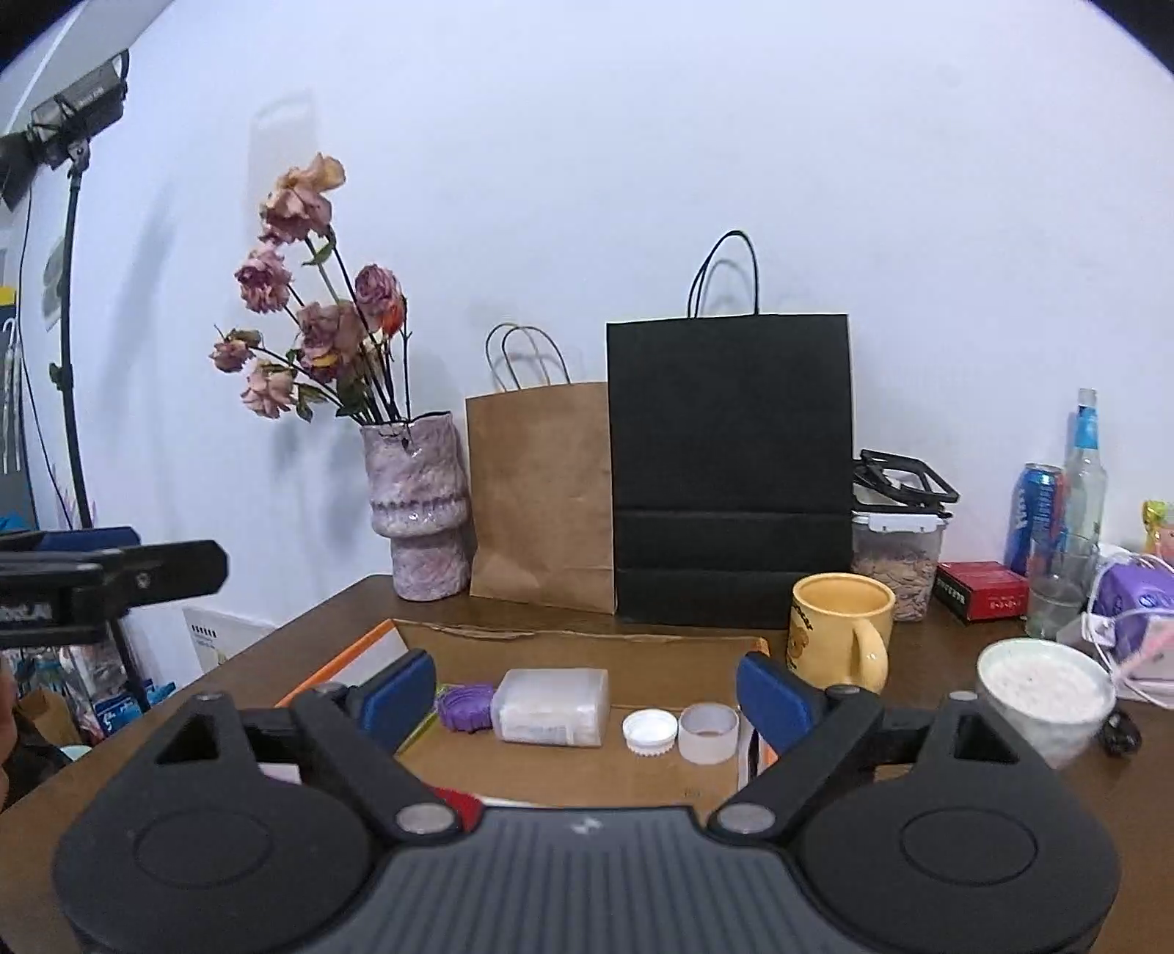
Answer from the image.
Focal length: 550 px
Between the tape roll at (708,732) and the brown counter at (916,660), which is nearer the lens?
The tape roll
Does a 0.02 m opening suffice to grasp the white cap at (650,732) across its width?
No
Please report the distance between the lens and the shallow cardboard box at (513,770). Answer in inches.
14.7 in
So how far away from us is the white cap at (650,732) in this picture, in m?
0.385 m
